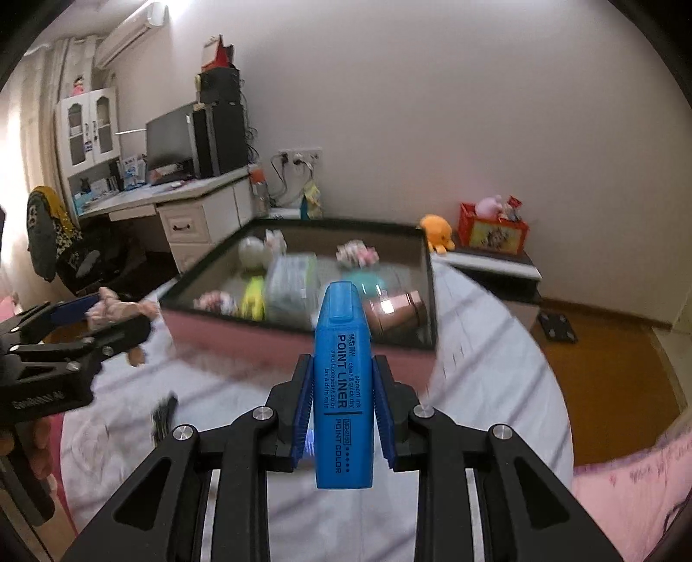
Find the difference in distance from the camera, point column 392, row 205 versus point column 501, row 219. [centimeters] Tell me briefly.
Roughly 28.2 cm.
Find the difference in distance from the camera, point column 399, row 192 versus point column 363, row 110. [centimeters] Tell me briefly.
Roughly 20.9 cm.
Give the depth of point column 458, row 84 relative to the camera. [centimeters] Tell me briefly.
Somewhere near 86.6 cm.
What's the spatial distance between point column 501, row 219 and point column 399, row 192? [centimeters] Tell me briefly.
Around 52.8 cm.
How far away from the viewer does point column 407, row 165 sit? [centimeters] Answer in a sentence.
Point column 407, row 165 sits about 117.8 cm away.
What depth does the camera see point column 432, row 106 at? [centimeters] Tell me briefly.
97.4 cm, roughly.
